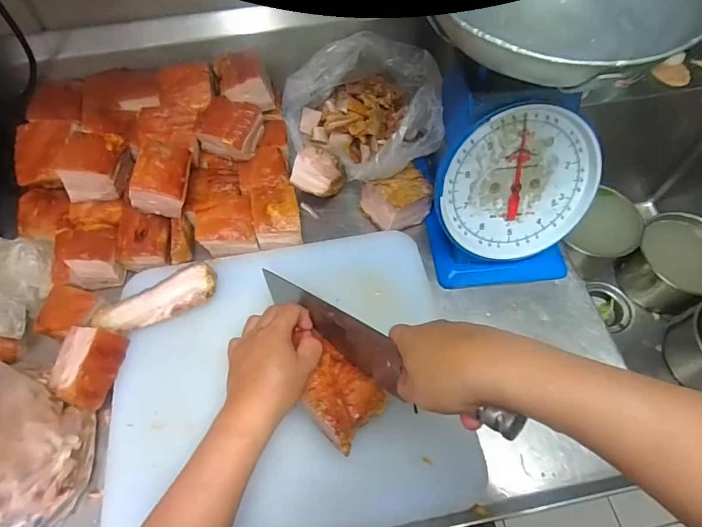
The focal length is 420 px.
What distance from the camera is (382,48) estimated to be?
2.188ft

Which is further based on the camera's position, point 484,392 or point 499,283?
point 499,283

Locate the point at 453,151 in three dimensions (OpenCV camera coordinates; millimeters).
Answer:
(121, -133, 498)

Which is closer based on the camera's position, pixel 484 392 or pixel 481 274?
pixel 484 392

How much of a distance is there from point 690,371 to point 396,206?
0.719m

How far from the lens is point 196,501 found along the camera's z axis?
32.9 cm

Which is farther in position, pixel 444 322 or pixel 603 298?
pixel 603 298

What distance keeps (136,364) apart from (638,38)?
64.0 centimetres

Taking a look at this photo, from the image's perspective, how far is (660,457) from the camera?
21.4 cm

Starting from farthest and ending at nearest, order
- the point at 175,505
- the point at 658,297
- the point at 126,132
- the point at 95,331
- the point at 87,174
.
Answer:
the point at 658,297, the point at 126,132, the point at 87,174, the point at 95,331, the point at 175,505

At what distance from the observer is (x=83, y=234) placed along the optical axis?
1.834 ft

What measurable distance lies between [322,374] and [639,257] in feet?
2.622

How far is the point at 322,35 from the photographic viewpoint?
709 millimetres

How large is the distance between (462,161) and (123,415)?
0.484 m

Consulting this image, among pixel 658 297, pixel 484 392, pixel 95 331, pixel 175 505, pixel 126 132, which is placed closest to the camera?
pixel 484 392

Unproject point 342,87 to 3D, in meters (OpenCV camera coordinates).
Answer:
(-0.014, -0.301, 0.717)

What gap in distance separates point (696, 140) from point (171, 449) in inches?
44.06

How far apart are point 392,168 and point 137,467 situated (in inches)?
18.34

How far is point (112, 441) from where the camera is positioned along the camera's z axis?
45.6 centimetres

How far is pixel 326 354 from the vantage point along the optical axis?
0.458 metres

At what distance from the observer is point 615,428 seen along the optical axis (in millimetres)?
225

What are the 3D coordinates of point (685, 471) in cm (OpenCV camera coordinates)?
(16.5, 10.3, 20.7)

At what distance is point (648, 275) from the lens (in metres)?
0.895
